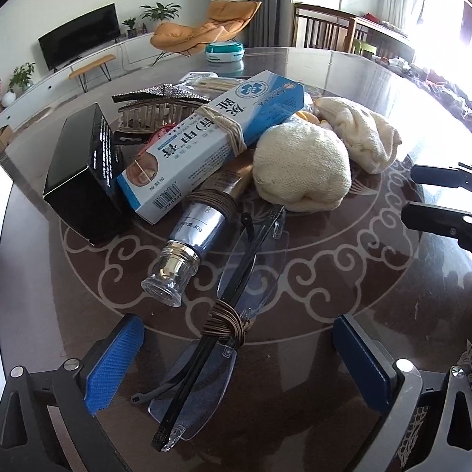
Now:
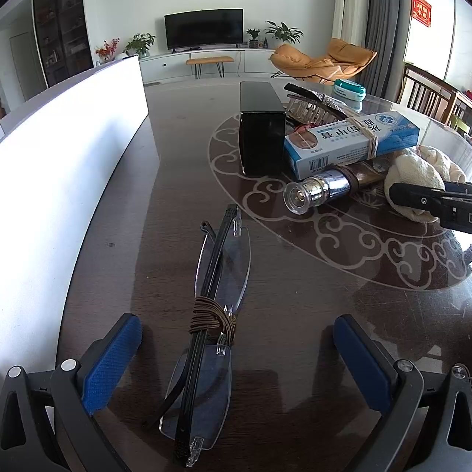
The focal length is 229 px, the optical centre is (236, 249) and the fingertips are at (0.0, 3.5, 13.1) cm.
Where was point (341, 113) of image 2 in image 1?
[195, 100]
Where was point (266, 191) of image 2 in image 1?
[119, 262]
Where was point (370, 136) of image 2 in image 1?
[227, 128]
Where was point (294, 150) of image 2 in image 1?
[132, 193]
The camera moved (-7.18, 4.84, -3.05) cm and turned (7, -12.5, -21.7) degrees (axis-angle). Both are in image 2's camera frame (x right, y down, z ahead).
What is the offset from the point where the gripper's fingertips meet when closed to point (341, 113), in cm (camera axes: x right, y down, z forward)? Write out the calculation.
In image 1: (195, 100)
Lens distortion: too large to triangulate
Depth ≈ 19.9 cm
Right of the camera ≈ 11.5 cm
Down from the camera ≈ -14.8 cm
Offset = (right, down, depth) − fingertips = (11.5, -14.8, 19.9) − (0.0, 3.5, 13.1) = (11.5, -18.3, 6.8) cm
Between the fingers? no
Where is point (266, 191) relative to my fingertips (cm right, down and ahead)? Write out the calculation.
In image 1: (119, 262)
Lens distortion: too large to triangulate
Depth ≈ 17.8 cm
Right of the camera = (x − centre x) × depth / focal length = (266 − 236) × 17.8 / 229 = 2.3 cm
Down from the camera = (y − centre y) × depth / focal length = (191 − 249) × 17.8 / 229 = -4.5 cm
Offset = (right, down, depth) − fingertips = (2.3, -4.5, 17.8) − (0.0, 3.5, 13.1) = (2.3, -8.0, 4.7) cm
Between the fingers? no
